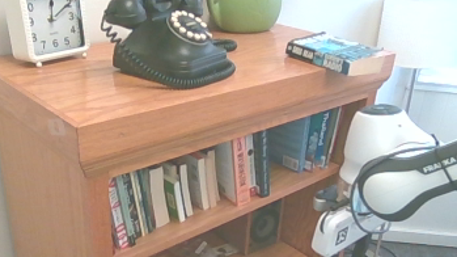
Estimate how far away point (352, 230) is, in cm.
93.3
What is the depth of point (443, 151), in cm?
70.0
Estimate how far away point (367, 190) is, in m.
0.775
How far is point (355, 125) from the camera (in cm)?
85.7
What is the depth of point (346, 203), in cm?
90.3
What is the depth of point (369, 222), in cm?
96.6
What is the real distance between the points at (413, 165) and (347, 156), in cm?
16.4
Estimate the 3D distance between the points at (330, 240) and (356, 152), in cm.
15.5
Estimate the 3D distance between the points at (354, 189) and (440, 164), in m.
0.200
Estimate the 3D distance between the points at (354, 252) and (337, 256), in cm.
10.3
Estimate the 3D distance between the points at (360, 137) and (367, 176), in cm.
10.0
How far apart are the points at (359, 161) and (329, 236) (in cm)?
13.5
